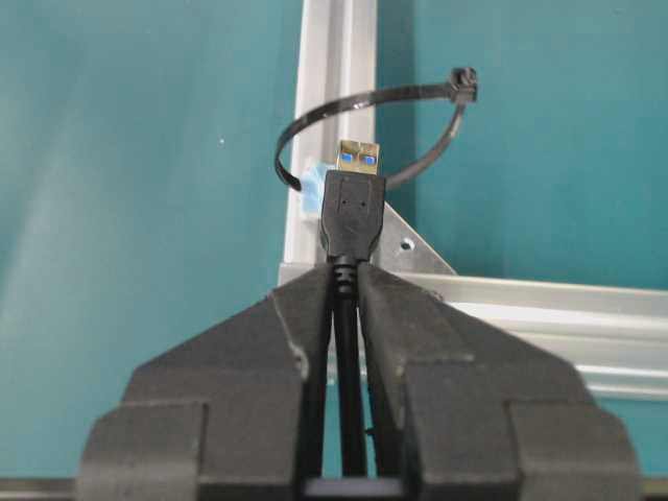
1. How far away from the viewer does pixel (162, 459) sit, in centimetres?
6.6 cm
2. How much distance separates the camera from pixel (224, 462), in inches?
2.6 in
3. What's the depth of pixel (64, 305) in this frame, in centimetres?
23.6 cm
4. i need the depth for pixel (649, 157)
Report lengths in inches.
11.3 in
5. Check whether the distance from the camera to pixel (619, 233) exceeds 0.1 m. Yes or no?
yes
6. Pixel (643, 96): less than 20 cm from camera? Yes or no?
no
